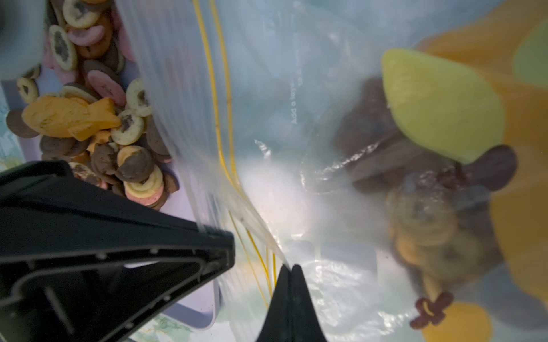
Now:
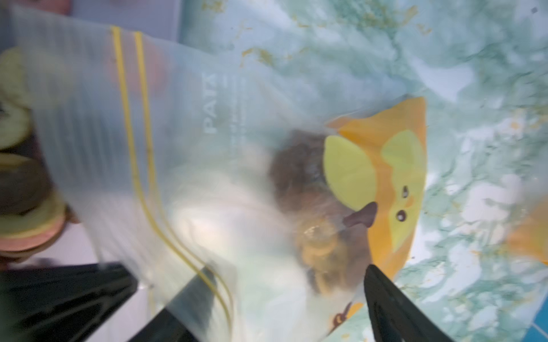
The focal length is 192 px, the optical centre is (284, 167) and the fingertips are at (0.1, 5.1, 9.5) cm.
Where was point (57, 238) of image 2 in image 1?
[163, 202]
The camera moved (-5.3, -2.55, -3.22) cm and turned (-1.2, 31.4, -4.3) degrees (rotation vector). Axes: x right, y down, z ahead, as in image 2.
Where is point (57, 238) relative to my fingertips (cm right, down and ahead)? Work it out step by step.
Same point in image 1: (163, 202)
Lens distortion: small
Without the rotation = (163, 202) rotated by (1.2, -31.4, 4.3) degrees = (-107, 204)
Parallax in x = -107 − 57 = -164 px
Pixels from centre = -107 − 284 = -391 px
Depth = (focal length × move right − pixels from centre × move ahead) ÷ parallax = (192 × (-5.3) − (-391) × (-3.22)) ÷ (-164) = (-1017.6 − 1259.02) ÷ (-164) = -2276.62 ÷ (-164) = 13.9 cm
Right of the camera ≈ -16.6 cm
Down from the camera ≈ 4.8 cm
Offset = (right, down, depth) − fingertips = (-16.6, 4.8, 13.9) − (0.1, 5.1, 9.5) = (-16.7, -0.3, 4.4) cm
Between the fingers? no
